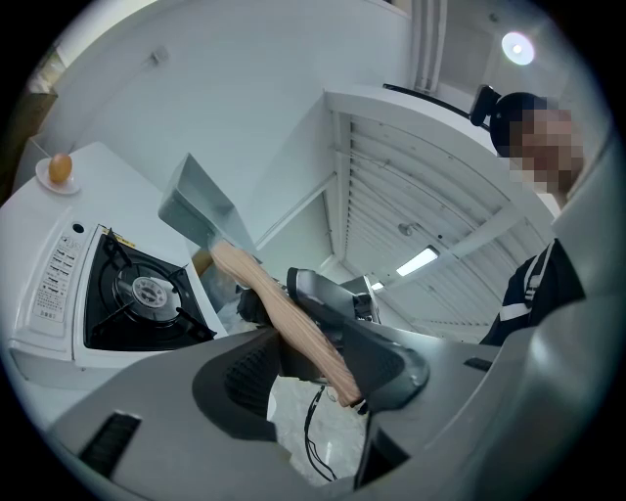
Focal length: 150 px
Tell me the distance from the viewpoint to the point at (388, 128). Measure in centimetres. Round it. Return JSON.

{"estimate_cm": 119}

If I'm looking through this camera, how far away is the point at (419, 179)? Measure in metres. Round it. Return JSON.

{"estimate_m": 1.39}

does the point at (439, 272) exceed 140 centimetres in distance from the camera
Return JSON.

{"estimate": true}

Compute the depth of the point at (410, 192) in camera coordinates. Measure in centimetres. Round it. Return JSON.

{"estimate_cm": 160}

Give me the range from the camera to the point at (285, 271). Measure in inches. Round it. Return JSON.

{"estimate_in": 136}

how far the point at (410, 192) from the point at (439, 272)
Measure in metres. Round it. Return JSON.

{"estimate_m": 1.57}

